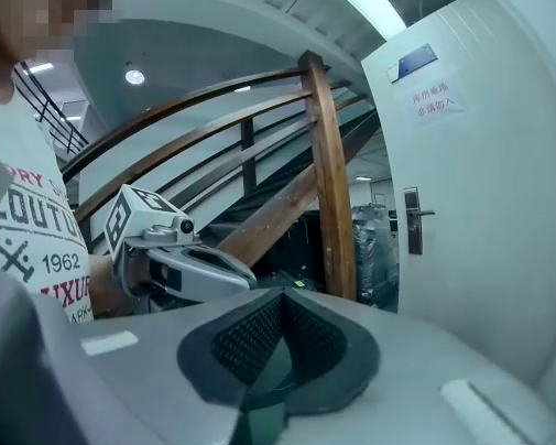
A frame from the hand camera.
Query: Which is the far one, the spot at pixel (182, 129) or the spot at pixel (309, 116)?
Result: The spot at pixel (182, 129)
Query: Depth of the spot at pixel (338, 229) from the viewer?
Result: ~0.93 m
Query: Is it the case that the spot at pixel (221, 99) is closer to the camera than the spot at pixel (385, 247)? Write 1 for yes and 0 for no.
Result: 0
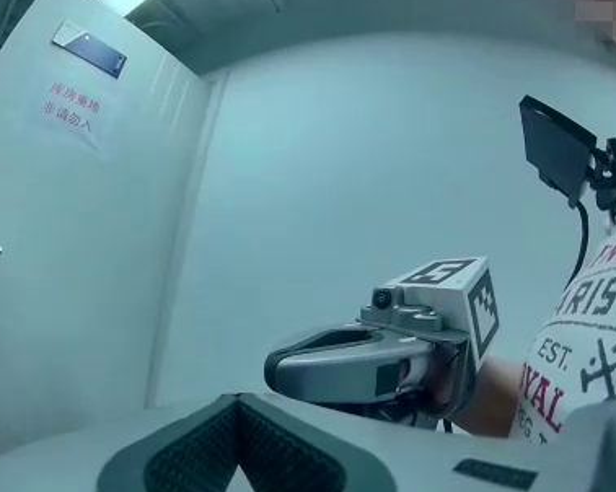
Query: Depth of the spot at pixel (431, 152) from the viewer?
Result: ~0.78 m
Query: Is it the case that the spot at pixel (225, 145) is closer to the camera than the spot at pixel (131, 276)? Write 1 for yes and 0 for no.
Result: 0
